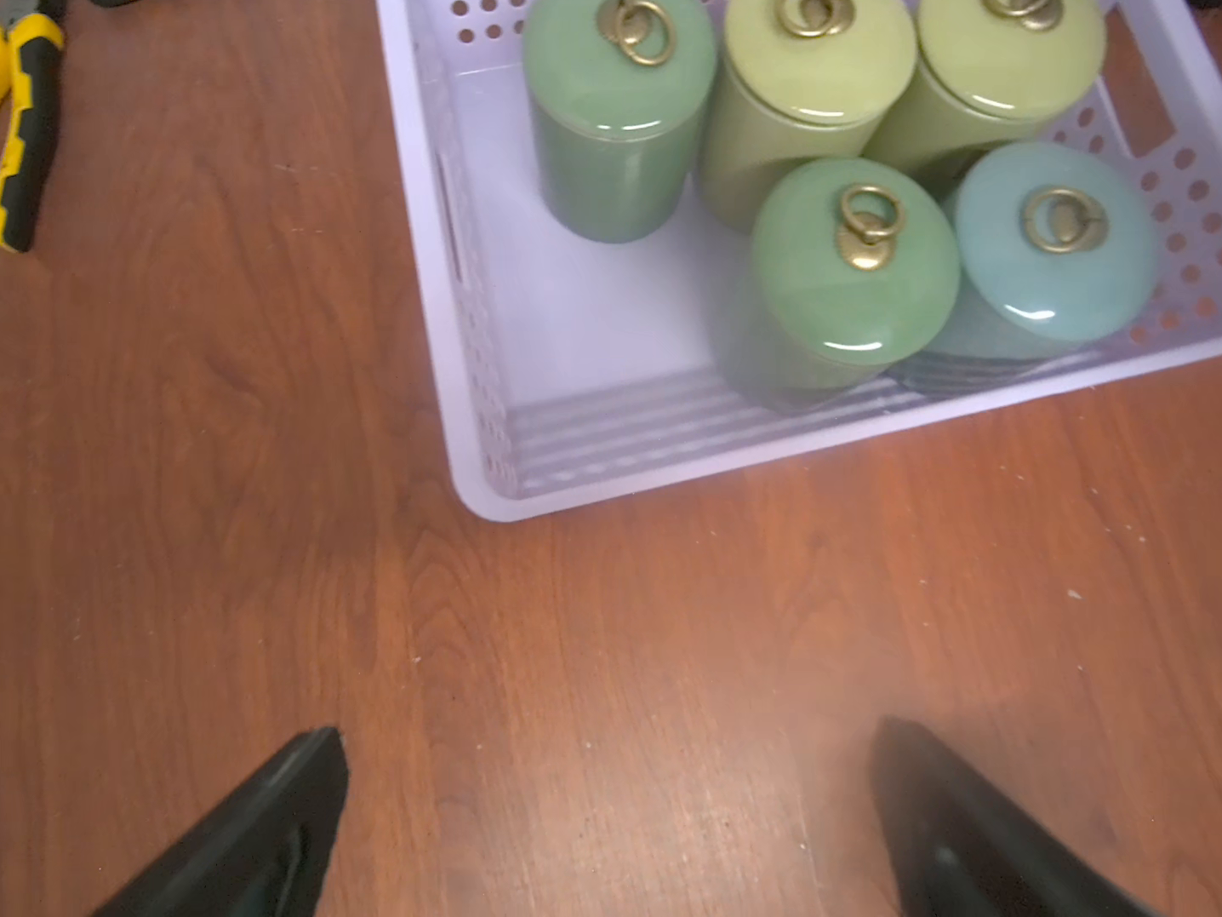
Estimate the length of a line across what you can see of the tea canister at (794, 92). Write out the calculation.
Physical span: about 6.9 cm
Opposite edges: (718, 78), (887, 110)
Span in the image = sqrt((887 - 718)^2 + (110 - 78)^2) = 172 px
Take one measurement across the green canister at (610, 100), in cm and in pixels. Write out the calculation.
Physical span: about 7.3 cm
Opposite edges: (532, 112), (710, 87)
Span in the image = sqrt((710 - 532)^2 + (112 - 87)^2) = 180 px
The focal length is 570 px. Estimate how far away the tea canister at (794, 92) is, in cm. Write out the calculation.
Distance = focal length * physical span / span in the image = 570 * 6.9 / 172 = 22.9 cm
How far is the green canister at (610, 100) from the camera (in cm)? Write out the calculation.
Distance = focal length * physical span / span in the image = 570 * 7.3 / 180 = 23.1 cm
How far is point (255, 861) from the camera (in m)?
0.066
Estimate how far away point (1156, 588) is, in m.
0.281
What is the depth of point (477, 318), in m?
0.257
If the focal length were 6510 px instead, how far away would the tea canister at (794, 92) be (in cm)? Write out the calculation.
Distance = focal length * physical span / span in the image = 6510 * 6.9 / 172 = 261.2 cm
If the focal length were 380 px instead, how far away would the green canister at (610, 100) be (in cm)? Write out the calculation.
Distance = focal length * physical span / span in the image = 380 * 7.3 / 180 = 15.4 cm
